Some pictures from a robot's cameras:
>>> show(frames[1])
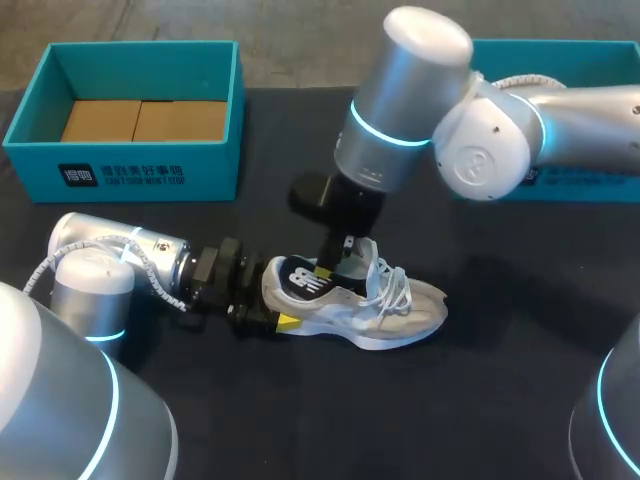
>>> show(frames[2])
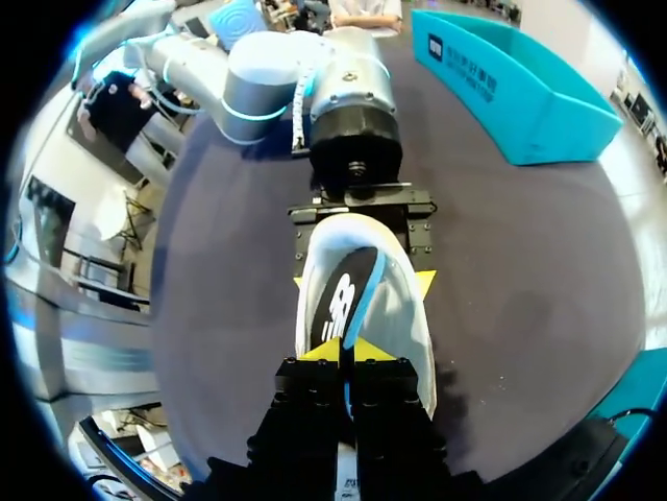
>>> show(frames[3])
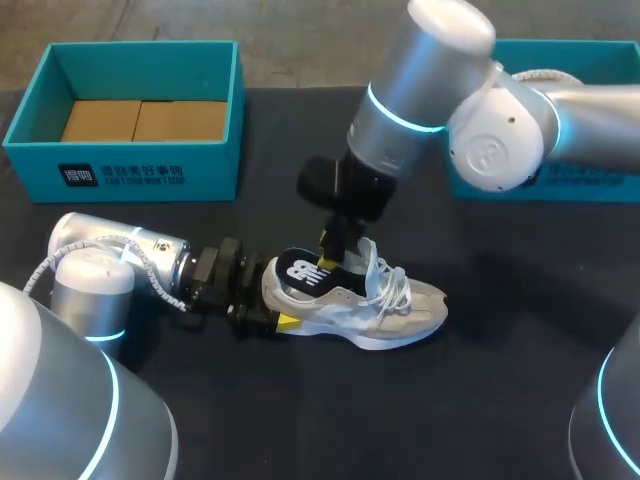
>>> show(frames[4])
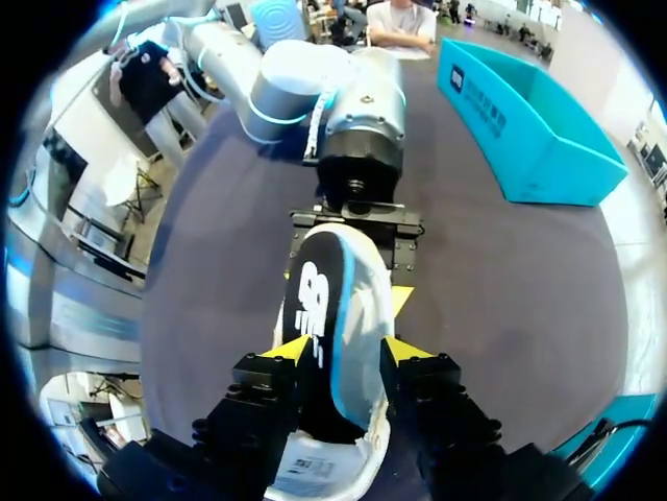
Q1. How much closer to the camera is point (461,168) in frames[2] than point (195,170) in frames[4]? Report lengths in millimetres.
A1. 137 millimeters

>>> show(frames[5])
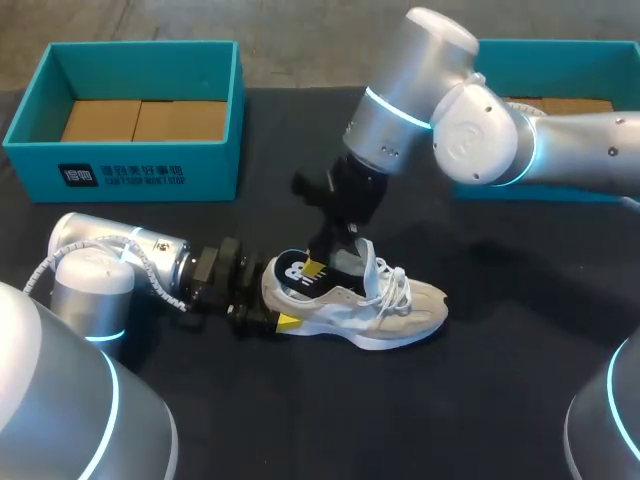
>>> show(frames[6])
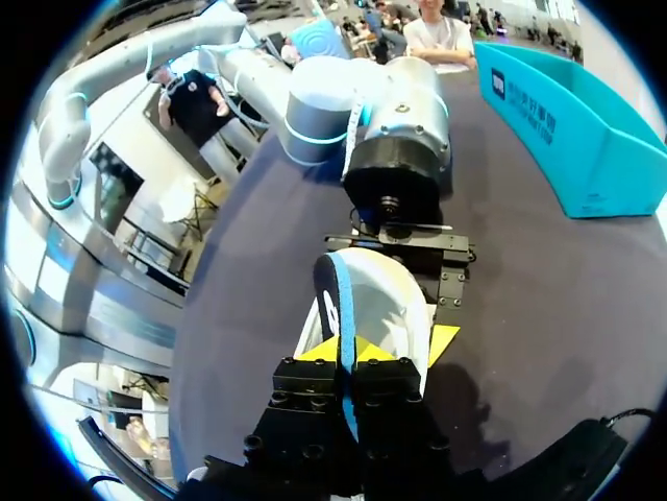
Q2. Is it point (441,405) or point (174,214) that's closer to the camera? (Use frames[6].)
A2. point (441,405)

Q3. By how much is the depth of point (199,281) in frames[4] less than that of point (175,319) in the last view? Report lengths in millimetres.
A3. 277 millimeters

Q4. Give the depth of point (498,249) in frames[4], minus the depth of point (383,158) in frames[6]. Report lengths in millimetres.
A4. 110 millimeters

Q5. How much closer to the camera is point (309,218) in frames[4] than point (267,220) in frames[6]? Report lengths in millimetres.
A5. 143 millimeters

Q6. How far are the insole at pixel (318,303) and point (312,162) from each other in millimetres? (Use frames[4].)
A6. roughly 178 millimeters

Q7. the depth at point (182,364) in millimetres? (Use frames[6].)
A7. roughly 280 millimeters

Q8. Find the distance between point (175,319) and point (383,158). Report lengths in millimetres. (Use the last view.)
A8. roughly 789 millimeters

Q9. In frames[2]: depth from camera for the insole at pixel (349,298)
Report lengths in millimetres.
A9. roughly 112 millimeters

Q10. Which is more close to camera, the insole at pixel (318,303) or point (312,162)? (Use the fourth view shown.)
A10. the insole at pixel (318,303)

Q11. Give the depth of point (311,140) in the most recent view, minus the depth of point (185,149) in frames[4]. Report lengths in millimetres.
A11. -1506 millimeters

